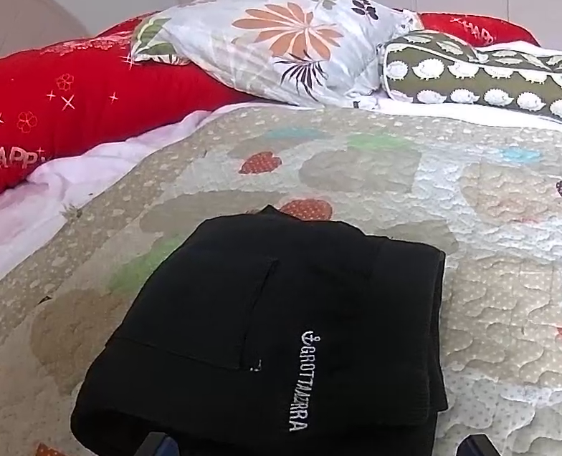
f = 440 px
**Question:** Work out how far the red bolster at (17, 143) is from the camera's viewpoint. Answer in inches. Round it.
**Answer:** 26 inches or so.

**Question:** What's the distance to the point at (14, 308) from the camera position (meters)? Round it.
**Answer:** It's 0.36 meters away.

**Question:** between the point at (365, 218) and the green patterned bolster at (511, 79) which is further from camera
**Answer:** The green patterned bolster at (511, 79) is deeper.

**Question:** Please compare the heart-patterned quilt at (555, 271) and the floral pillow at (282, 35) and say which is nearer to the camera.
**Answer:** The heart-patterned quilt is the nearer one.

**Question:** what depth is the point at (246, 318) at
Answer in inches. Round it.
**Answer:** 9 inches from the camera.

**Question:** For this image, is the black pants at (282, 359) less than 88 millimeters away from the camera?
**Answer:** no

